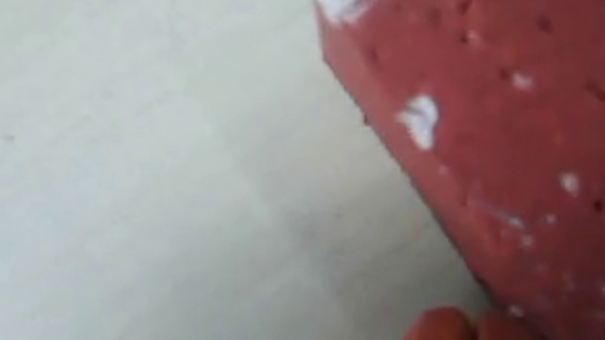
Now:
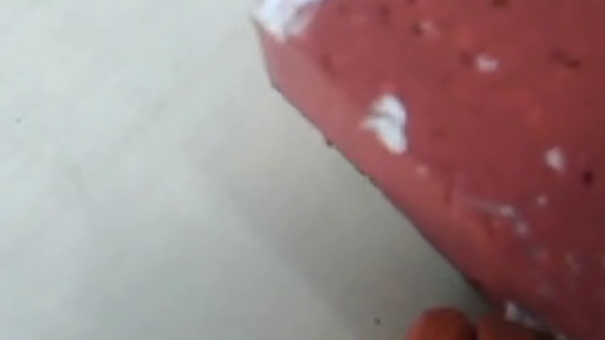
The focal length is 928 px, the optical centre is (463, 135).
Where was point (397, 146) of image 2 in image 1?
moved
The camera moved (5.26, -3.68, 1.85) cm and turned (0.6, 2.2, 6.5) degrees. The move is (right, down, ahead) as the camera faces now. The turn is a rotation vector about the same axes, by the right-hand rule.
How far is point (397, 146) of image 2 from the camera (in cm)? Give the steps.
Match in image 1: it moved, so can't triangulate
Depth by eye ≈ 9.4 cm
